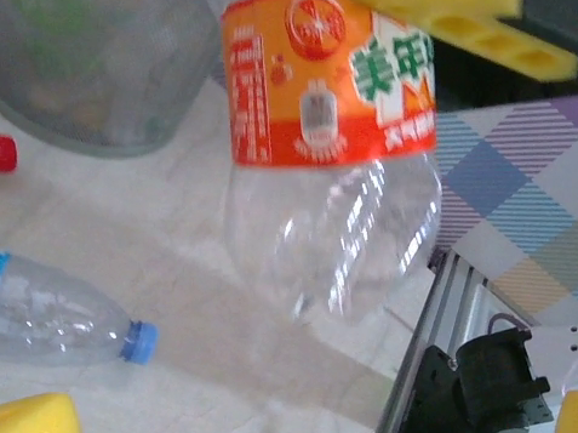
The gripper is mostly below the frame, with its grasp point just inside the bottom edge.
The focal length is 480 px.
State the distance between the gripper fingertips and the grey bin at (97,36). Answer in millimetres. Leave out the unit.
399
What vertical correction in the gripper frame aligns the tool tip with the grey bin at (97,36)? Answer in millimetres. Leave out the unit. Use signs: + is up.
51
